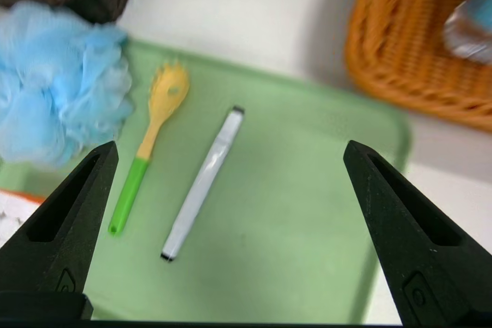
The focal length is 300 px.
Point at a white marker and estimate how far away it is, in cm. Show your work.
Position in the image: (223, 142)
Endpoints: (165, 259), (239, 108)
Size in pixels = √((239 − 165)² + (259 − 108)²) = 168 px
True size ≈ 16.4 cm
Depth = focal length × true size ÷ size in pixels = 300 × 16.4 ÷ 168 = 29.3 cm
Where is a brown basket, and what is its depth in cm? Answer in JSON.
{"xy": [434, 95], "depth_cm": 19.8}
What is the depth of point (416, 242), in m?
0.081
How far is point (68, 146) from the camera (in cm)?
25.3
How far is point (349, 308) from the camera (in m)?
0.251
